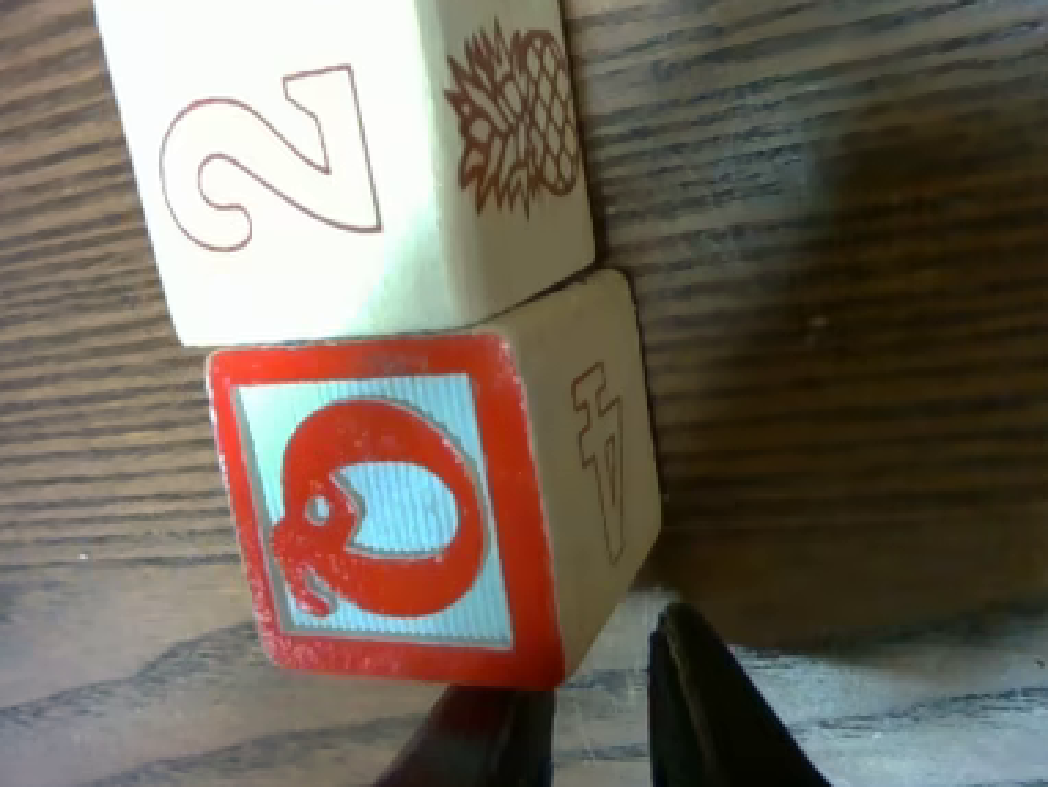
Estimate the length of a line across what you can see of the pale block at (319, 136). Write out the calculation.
Real size ≈ 3.8 cm
Endpoints: (138, 179), (568, 79)
Size in the image = √((568 − 138)² + (179 − 79)²) = 441 px
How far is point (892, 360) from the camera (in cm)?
8.8
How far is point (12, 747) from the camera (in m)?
0.148
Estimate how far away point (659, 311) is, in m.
0.094
